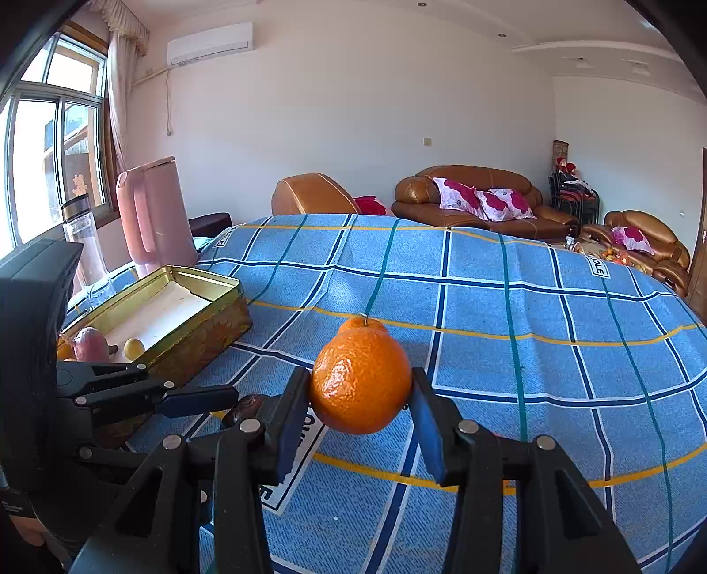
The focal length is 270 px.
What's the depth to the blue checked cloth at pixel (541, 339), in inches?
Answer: around 8.9 in
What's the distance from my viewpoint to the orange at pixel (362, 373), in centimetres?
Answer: around 9.7 cm
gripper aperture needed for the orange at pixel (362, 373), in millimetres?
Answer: around 43 mm
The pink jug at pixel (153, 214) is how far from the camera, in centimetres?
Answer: around 34.6 cm
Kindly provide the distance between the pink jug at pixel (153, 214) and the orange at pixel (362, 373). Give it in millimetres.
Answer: around 462 mm
